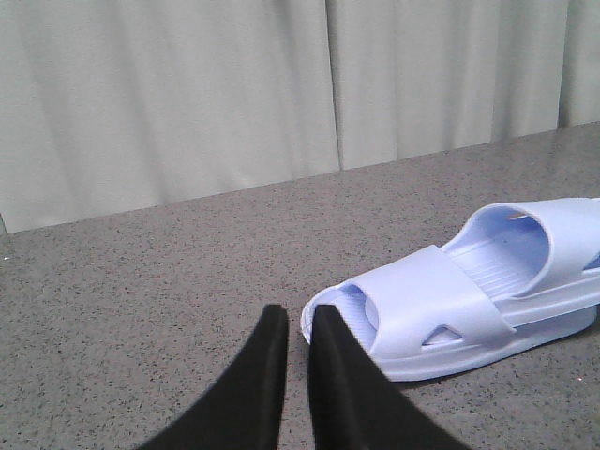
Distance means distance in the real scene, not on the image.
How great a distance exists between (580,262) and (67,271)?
1.525ft

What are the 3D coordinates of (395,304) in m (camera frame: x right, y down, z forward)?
(0.065, 0.067, 0.316)

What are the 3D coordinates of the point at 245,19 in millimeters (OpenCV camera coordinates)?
(-67, -225, 559)

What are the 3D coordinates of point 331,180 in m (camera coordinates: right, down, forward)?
(0.043, -0.037, 0.649)

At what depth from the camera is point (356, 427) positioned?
6.6cm

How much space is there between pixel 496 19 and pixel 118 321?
2.053 feet

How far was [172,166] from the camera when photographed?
1.967ft

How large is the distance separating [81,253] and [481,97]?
1.955 ft

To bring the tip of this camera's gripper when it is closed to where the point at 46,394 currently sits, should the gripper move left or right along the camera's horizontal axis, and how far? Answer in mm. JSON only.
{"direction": "left", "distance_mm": 185}

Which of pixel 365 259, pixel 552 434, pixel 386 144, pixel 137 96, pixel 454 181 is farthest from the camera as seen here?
pixel 386 144

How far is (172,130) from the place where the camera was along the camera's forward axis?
1.906 ft

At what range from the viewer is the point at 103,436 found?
30.5 centimetres

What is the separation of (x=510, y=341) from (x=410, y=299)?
7.9cm

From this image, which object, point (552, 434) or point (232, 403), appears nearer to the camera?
point (232, 403)

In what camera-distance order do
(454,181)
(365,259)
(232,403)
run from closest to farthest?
(232,403) < (365,259) < (454,181)

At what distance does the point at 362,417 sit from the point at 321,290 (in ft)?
1.192

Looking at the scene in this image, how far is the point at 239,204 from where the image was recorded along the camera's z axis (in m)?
0.599

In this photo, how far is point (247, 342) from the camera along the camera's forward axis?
0.091 metres

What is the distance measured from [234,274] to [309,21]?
33.2 centimetres

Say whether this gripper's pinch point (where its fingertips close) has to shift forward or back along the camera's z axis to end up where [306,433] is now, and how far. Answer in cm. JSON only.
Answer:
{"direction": "forward", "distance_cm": 18.1}

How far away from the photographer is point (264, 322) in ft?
0.328

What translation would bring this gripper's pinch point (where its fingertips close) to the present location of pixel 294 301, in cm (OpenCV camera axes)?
(-0.5, 5.2, 30.0)

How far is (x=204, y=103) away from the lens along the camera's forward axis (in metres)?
0.580

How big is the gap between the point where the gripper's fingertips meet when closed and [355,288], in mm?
239

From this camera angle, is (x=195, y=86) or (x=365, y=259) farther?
(x=195, y=86)

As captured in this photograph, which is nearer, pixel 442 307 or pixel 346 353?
pixel 346 353

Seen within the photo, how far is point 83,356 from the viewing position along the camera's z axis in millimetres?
372
